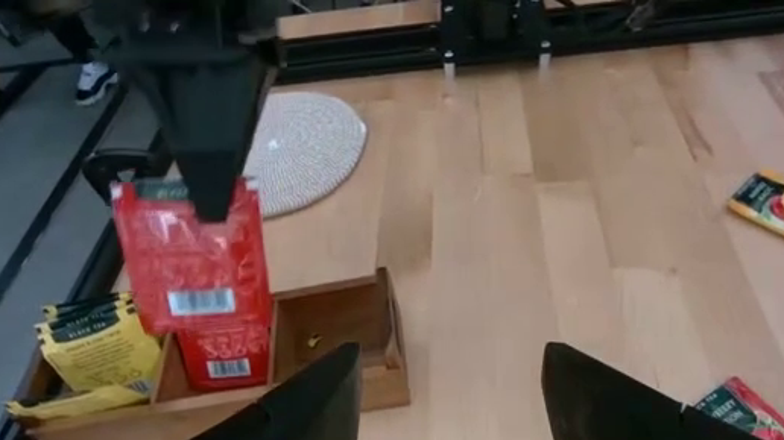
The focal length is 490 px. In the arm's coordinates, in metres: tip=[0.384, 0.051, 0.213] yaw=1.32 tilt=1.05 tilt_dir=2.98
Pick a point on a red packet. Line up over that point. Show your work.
Red packet: at (734, 404)
Going straight down, the gripper lands: below the image
Gap right in the image ≈ 0.160 m
Gap up in the image ≈ 0.079 m
Image right, in the arm's axes = (cos(yaw), sin(yaw)) = (cos(1.32), sin(1.32)) = (0.248, 0.969)
Image up, in the arm's axes = (-sin(yaw), cos(yaw)) = (-0.969, 0.248)
Move = gap right × image right + gap up × image up = 0.160 × (0.248, 0.969) + 0.079 × (-0.969, 0.248) = (-0.037, 0.175) m
New position = tip + move = (0.384, 0.051) + (-0.037, 0.175) = (0.347, 0.226) m
Length of the move = √((-0.037)² + 0.175²) = 0.179 m
Already lined up (within 0.02 m)? 0.179 ≥ 0.02, so no
